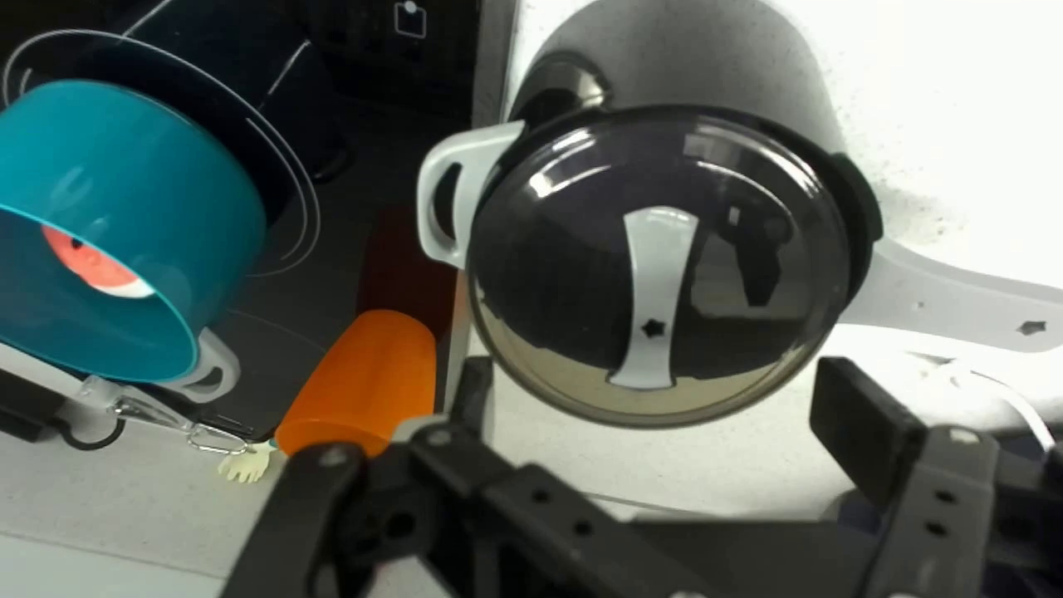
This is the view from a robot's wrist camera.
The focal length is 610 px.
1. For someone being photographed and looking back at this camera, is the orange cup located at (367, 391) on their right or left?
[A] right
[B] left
[A]
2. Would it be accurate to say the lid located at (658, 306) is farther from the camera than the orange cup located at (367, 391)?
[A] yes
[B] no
[B]
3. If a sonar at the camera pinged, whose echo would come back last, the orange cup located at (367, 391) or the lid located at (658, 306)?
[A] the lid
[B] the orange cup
[B]
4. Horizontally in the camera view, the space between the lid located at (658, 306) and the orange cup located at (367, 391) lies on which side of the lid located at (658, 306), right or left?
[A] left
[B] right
[A]
